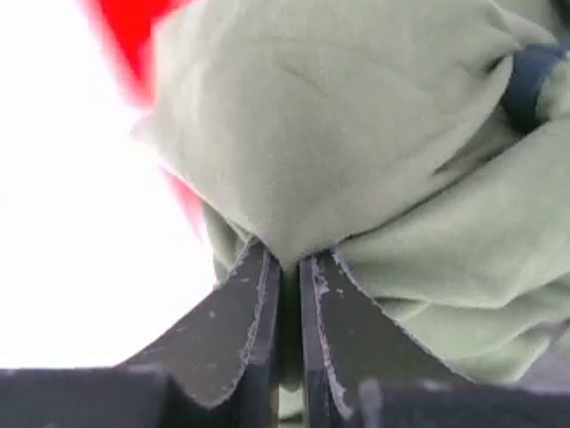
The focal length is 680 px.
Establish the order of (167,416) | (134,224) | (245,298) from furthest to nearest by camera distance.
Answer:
(134,224) > (245,298) > (167,416)

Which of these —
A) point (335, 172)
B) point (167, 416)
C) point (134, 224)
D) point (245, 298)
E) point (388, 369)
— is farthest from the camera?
point (134, 224)

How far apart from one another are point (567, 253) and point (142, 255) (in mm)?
358

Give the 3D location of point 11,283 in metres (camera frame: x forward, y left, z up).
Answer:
(0.488, 0.191, -0.047)

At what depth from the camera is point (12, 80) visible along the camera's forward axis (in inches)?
18.86

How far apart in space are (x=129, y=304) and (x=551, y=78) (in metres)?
0.372

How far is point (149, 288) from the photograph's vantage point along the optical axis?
0.471 metres

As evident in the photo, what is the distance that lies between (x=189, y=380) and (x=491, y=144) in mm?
108

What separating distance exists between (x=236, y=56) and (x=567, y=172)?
0.078 m

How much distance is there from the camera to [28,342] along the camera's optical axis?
488mm

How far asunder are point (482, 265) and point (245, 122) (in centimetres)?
5.9

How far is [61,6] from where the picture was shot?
471 mm

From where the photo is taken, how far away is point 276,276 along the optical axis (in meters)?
0.111

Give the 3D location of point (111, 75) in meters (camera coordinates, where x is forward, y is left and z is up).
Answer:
(0.468, 0.120, 0.096)

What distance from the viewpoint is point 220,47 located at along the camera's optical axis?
152 mm

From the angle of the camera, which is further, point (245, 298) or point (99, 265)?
point (99, 265)

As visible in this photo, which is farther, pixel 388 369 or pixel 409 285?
pixel 409 285

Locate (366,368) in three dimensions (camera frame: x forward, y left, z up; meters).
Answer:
(0.076, -0.009, -0.017)

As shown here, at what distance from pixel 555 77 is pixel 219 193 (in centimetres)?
8.3

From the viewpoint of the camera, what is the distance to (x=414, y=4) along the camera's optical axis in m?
0.149

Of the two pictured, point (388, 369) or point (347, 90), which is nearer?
point (388, 369)

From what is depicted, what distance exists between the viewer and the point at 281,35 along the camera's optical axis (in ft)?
0.484

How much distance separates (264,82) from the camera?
0.478 feet
